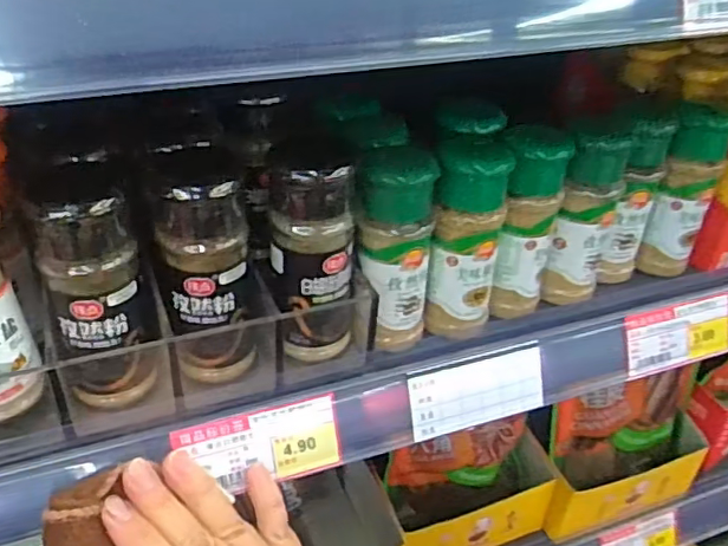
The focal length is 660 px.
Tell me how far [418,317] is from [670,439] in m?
0.373

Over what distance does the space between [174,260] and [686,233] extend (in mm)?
306

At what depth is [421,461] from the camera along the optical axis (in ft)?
1.649

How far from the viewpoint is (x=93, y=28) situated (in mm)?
191

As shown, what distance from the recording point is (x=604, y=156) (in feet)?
1.138

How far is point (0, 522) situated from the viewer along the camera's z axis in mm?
278

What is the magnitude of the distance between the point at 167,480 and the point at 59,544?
49 mm

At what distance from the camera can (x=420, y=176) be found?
0.990 feet

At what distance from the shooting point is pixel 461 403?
356 mm

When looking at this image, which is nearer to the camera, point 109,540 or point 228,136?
point 109,540

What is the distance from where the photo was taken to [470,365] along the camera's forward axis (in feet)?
1.169

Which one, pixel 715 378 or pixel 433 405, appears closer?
pixel 433 405

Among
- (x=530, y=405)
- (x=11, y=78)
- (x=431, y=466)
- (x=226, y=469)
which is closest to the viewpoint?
(x=11, y=78)

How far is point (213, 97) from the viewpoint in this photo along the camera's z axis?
0.332 metres

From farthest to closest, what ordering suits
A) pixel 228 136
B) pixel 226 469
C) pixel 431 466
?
1. pixel 431 466
2. pixel 228 136
3. pixel 226 469

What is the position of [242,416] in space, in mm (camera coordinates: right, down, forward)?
(-58, 68, 311)

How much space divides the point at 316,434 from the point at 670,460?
1.346 ft

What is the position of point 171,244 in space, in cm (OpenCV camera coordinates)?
(-8.0, -1.2, 27.3)

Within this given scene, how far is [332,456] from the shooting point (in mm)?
329

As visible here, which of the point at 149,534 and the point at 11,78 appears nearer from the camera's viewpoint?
the point at 11,78

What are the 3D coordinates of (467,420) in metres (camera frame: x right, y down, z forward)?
(0.056, 0.079, 0.360)

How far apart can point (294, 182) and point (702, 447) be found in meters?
0.496

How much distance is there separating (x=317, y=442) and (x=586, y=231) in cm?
18.3
